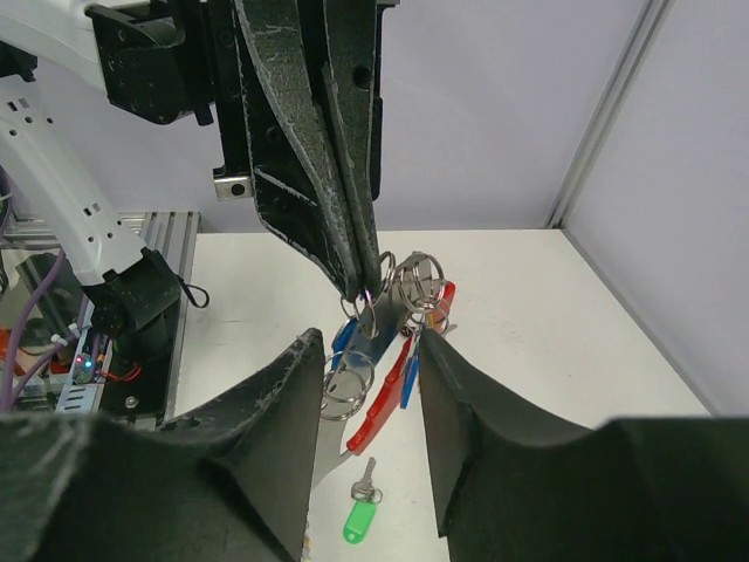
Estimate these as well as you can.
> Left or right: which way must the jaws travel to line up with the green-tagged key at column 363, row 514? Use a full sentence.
In the photo, the green-tagged key at column 363, row 514 is found to the left of the gripper.
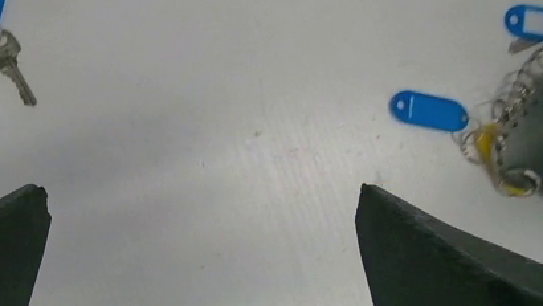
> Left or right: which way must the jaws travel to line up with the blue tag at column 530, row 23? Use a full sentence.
In the photo, the blue tag at column 530, row 23 is found to the right of the gripper.
